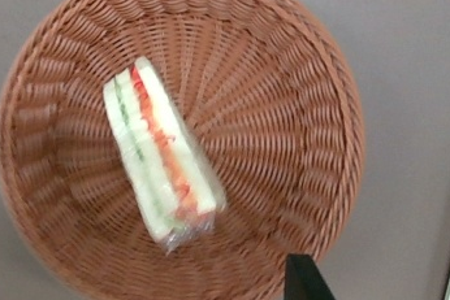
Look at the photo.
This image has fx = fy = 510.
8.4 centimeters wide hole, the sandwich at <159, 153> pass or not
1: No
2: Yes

2

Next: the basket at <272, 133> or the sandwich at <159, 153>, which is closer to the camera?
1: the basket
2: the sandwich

2

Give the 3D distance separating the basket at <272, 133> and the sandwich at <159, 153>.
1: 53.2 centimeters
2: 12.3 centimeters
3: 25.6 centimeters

2

